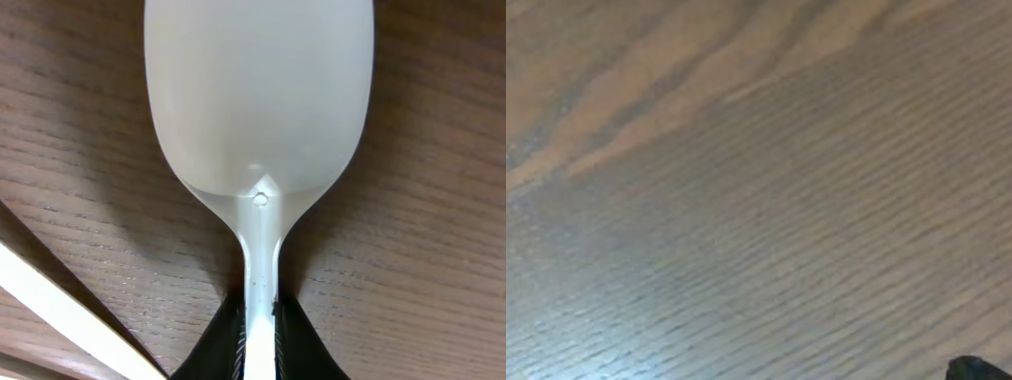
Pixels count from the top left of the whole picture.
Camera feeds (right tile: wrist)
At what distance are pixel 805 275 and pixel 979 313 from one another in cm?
7.7

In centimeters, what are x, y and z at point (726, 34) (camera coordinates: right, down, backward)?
(-1.4, -6.7, -26.4)

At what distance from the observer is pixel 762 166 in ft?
0.883

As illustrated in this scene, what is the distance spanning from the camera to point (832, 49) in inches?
10.67

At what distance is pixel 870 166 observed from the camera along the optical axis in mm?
276

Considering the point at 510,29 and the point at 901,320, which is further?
the point at 901,320

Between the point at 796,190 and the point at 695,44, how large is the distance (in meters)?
0.077

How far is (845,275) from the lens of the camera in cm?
27.7

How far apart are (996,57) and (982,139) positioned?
0.118 feet

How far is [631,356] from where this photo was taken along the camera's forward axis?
265mm

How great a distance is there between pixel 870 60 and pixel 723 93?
0.065 metres

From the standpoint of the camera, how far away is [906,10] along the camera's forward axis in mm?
275

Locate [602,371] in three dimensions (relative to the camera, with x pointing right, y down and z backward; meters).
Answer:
(-0.069, 0.080, -0.263)

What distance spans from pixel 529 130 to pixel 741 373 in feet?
0.464

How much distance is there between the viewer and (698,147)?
26.5cm

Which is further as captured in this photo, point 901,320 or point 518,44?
point 901,320

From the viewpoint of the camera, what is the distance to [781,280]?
0.896 ft

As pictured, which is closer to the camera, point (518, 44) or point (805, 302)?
point (518, 44)

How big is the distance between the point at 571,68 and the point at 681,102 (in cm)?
5.0

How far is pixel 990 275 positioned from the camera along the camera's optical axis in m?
0.286

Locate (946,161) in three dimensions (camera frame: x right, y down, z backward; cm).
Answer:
(7.9, -1.3, -28.1)
